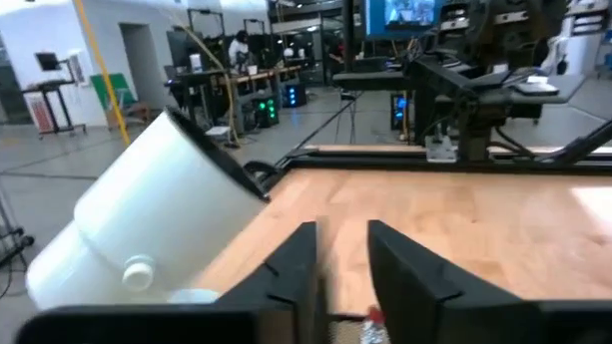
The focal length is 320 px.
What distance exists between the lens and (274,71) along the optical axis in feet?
16.854

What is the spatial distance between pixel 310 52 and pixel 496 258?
5.436 metres

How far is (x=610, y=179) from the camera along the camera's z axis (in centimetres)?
51.8

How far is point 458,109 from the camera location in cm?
58.1

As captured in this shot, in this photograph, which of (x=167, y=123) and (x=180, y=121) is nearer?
(x=167, y=123)

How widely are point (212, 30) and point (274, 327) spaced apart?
5.764 m

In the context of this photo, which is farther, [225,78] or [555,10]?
[225,78]

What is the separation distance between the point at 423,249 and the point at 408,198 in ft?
1.523

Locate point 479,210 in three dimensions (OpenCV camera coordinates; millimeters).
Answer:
(252, 56, 463)

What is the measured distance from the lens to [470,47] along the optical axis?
426 millimetres

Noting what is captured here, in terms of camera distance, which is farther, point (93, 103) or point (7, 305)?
point (93, 103)

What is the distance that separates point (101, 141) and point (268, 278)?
19.824 feet

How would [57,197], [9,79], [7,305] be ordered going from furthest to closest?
[9,79] > [57,197] > [7,305]

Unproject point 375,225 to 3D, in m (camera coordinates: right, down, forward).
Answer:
(0.021, 0.016, 0.098)

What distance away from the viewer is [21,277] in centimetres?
199.3

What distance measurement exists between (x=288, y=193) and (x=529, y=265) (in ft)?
1.215

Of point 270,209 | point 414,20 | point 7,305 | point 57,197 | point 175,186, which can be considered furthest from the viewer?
point 57,197

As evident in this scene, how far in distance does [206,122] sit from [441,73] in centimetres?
420.7

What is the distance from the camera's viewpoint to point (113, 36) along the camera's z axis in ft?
17.196

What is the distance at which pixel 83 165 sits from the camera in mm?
4057

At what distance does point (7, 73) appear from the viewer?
5.077 m

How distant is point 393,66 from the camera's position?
1.209 metres

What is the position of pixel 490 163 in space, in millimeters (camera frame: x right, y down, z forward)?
(340, -16, 589)
